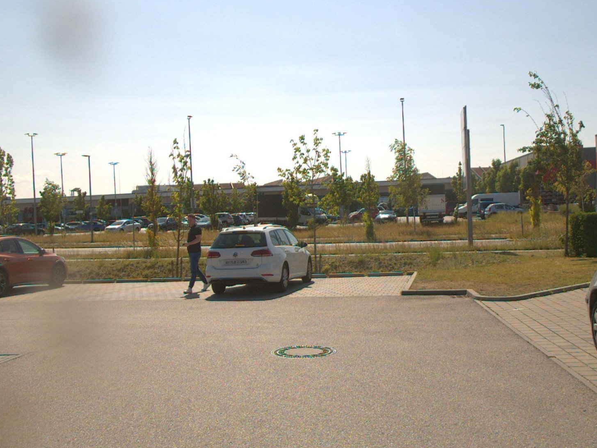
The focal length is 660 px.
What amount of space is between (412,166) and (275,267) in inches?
1531

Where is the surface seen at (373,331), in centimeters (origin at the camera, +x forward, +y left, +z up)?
(898, -102, -139)

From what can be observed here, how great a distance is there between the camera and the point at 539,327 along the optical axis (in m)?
9.09

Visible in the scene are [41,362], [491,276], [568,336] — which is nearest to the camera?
[41,362]

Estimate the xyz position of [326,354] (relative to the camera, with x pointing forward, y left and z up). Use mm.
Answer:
(7561, -324, -1421)

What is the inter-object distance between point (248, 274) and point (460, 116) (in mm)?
20103

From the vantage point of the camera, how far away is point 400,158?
170 ft

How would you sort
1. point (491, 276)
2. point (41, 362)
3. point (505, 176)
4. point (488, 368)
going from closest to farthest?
point (488, 368), point (41, 362), point (491, 276), point (505, 176)

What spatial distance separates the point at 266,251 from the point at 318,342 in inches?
247

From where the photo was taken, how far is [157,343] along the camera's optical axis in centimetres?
860

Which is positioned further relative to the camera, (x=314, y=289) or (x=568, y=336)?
(x=314, y=289)

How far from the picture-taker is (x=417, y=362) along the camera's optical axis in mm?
6946

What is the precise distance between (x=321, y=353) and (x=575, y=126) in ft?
59.1

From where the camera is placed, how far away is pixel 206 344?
8412 millimetres

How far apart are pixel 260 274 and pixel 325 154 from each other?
9456mm

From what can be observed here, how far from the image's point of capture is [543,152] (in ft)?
71.7

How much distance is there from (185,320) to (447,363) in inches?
199

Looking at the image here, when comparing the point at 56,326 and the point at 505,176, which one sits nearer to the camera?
the point at 56,326

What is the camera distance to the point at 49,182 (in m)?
60.6

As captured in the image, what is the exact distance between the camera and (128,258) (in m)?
33.0

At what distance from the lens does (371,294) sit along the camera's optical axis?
13.5m

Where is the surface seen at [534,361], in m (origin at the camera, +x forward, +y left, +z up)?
(7.05, -2.52, -1.40)
